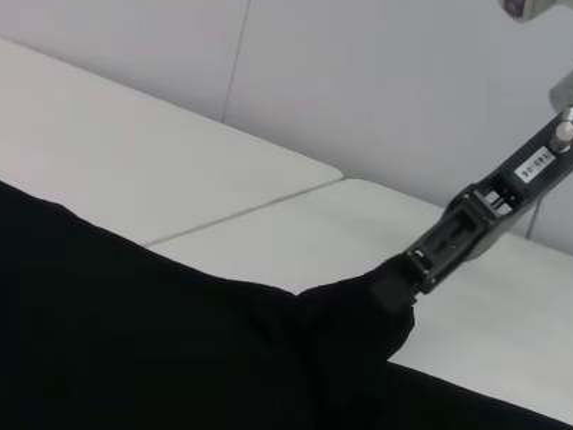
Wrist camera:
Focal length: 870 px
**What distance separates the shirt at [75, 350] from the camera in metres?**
0.454

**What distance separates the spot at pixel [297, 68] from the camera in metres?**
0.908

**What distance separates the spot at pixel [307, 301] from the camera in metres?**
0.544

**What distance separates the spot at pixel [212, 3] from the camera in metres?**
0.929

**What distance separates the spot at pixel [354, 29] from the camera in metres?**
0.874

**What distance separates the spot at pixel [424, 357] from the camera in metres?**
0.548

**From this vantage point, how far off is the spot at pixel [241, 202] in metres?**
0.732

